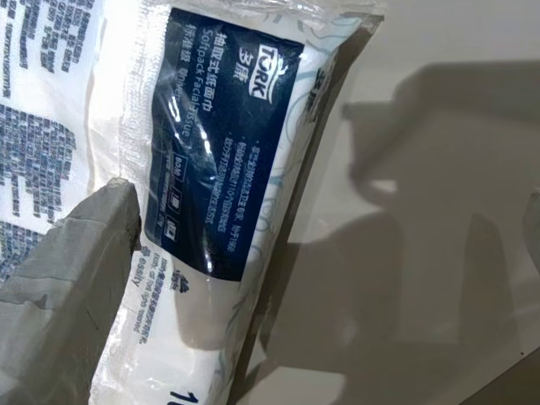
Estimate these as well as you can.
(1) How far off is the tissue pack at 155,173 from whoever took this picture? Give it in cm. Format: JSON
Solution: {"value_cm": 14.3}
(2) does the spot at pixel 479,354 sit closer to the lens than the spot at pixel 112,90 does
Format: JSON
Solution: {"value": false}
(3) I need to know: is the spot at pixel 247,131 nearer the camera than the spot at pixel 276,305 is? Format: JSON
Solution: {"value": true}
